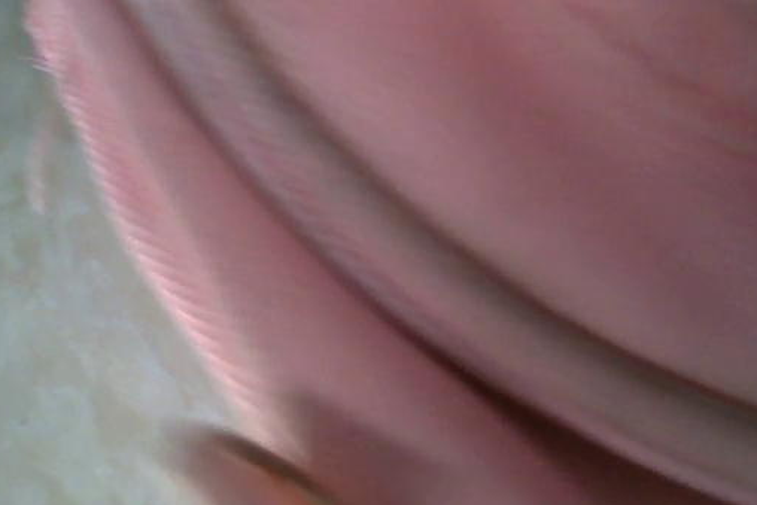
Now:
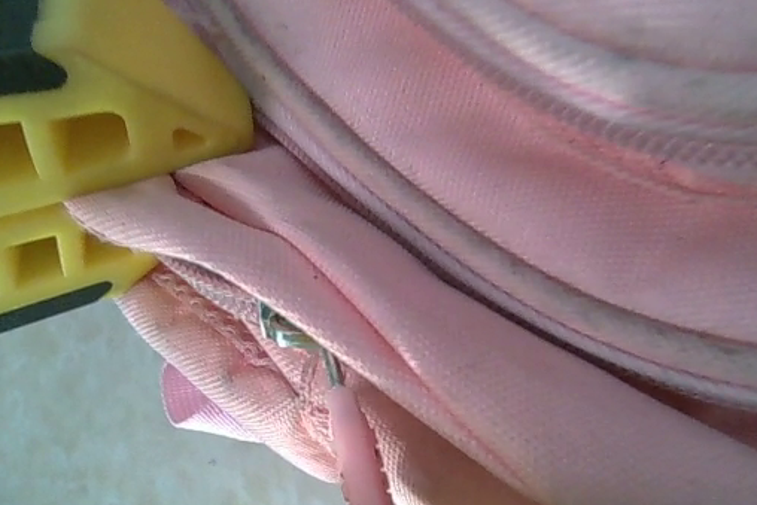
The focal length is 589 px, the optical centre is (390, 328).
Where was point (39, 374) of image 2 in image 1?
out of view
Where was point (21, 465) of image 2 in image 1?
out of view
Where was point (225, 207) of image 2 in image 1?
moved
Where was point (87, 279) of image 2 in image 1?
moved
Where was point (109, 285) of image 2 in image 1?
moved
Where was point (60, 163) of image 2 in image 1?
out of view
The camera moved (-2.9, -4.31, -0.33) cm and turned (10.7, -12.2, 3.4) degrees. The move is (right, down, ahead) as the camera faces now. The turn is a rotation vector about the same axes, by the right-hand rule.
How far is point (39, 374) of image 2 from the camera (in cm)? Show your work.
In image 1: out of view, so can't triangulate
Estimated depth ~ 33.6 cm
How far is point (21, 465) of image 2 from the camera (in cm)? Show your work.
In image 1: out of view, so can't triangulate
Estimated depth ~ 32.8 cm
